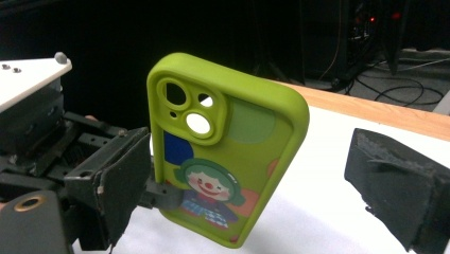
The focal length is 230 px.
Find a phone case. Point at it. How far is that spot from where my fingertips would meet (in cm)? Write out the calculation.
Where the fingertips would meet: at (242, 139), depth ≈ 11.2 cm
Phone case: at (230, 118), depth ≈ 11.1 cm
Forward = object depth − fingertip depth = 11.1 − 11.2 = -0.1 cm
Right of the fingertips ≈ -0.6 cm
Down from the fingertips ≈ -1.1 cm
Distance = √(forward² + right² + down²) = √((-0.1)² + (-0.6)² + (-1.1)²) = 1.3 cm
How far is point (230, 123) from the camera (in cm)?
11.4
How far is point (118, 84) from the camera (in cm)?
104.3
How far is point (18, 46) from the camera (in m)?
0.784
